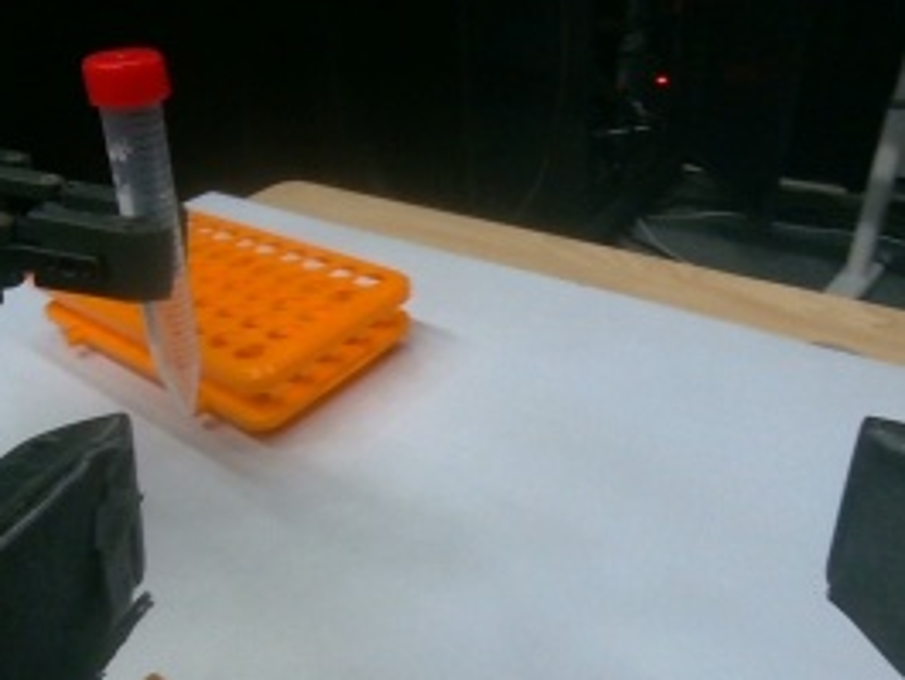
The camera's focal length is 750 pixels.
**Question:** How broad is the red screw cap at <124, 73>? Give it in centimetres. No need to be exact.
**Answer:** Approx. 2 cm.

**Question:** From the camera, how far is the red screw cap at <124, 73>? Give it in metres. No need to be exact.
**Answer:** Approx. 0.20 m.

